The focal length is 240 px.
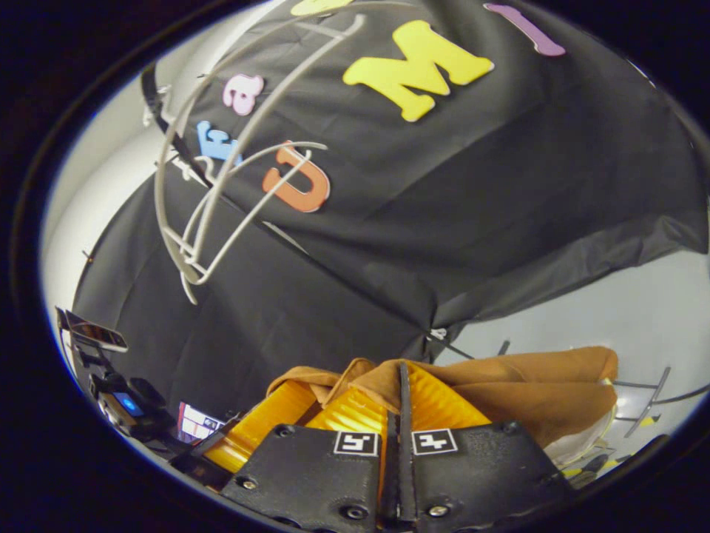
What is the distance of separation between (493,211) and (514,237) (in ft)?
0.522

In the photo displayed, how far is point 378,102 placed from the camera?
0.508 metres

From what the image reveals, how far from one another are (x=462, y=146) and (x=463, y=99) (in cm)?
16.3

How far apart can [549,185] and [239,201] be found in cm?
110.1

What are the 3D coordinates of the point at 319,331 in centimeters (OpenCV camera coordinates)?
(-16.8, 33.2, 104.4)

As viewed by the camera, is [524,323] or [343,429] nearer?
[343,429]

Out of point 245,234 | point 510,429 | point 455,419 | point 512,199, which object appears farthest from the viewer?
point 245,234

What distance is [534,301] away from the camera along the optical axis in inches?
34.07

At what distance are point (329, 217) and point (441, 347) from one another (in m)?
1.065

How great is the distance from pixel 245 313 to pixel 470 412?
1.092 meters

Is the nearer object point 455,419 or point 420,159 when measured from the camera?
point 455,419

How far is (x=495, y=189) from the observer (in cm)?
59.9

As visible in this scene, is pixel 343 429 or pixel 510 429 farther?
pixel 343 429

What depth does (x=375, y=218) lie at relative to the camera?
828 millimetres

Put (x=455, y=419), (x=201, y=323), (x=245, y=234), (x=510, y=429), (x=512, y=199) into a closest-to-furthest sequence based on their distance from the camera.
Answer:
(x=510, y=429) < (x=455, y=419) < (x=512, y=199) < (x=245, y=234) < (x=201, y=323)

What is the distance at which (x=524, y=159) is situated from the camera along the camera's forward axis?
490 mm

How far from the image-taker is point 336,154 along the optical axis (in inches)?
26.36

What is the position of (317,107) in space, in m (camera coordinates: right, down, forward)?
(-0.139, -0.542, 0.563)

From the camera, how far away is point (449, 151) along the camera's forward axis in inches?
22.07

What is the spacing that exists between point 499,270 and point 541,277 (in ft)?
0.675

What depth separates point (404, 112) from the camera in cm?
50.8

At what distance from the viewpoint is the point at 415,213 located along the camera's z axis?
0.766 meters

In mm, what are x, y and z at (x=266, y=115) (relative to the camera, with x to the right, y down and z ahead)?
(-337, -587, 625)
